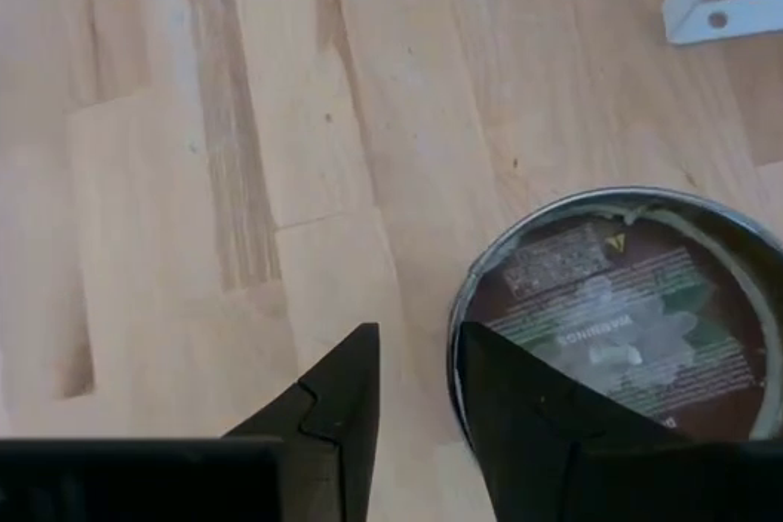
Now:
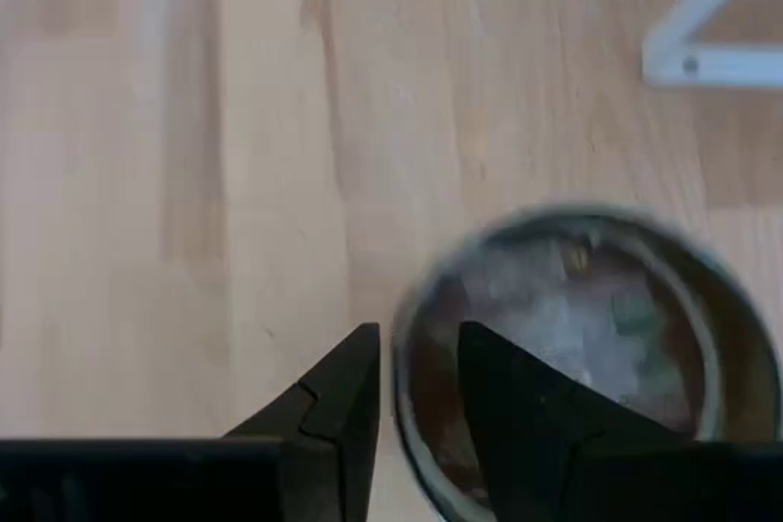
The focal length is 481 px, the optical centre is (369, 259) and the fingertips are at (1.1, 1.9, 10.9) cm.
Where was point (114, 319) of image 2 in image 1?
[189, 350]
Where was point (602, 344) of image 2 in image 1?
[651, 321]
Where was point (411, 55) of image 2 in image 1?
[427, 58]
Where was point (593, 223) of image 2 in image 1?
[624, 204]
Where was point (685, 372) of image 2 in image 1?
[743, 340]
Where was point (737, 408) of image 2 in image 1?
out of view
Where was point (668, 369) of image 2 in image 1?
[723, 339]
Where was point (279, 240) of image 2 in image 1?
[327, 257]
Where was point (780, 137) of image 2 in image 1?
out of view
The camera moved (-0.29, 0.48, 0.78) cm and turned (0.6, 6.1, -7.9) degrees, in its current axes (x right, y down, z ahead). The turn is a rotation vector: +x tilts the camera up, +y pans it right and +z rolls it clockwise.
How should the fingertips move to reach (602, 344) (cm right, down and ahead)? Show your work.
In image 1: (651, 321)
Lens distortion: small
Corrected for the turn = (651, 321) rotated by (-0.6, -6.1, 7.9) degrees = (576, 356)
Shift in x = 576 − 602 = -26 px
Pixels from centre = 576 − 369 = 207 px
Depth = (focal length × move right − pixels from centre × move ahead) ÷ shift = (481 × (-0.29) − 207 × 0.78) ÷ (-26) = (-139.49 − 161.46) ÷ (-26) = -300.95 ÷ (-26) = 11.6 cm
Right of the camera = (x − centre x) × depth ÷ focal length = (602 − 369) × 11.6 ÷ 481 = 5.6 cm
Down from the camera = (y − centre y) × depth ÷ focal length = (344 − 259) × 11.6 ÷ 481 = 2.0 cm
Offset = (right, down, depth) − fingertips = (5.6, 2.0, 11.6) − (1.1, 1.9, 10.9) = (4.5, 0.1, 0.7) cm
Between the fingers? maybe
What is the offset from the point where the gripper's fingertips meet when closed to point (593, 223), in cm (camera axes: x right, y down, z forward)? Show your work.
In image 1: (624, 204)
Lens distortion: small
Corrected for the turn = (624, 204) rotated by (-0.6, -6.1, 7.9) degrees = (566, 242)
Shift in x = 566 − 593 = -27 px
Pixels from centre = 566 − 369 = 197 px
Depth = (focal length × move right − pixels from centre × move ahead) ÷ shift = (481 × (-0.29) − 197 × 0.78) ÷ (-27) = (-139.49 − 153.66) ÷ (-27) = -293.15 ÷ (-27) = 10.9 cm
Right of the camera = (x − centre x) × depth ÷ focal length = (593 − 369) × 10.9 ÷ 481 = 5.1 cm
Down from the camera = (y − centre y) × depth ÷ focal length = (223 − 259) × 10.9 ÷ 481 = -0.8 cm
Offset = (right, down, depth) − fingertips = (5.1, -0.8, 10.9) − (1.1, 1.9, 10.9) = (4.0, -2.7, 0.0) cm
Between the fingers? no
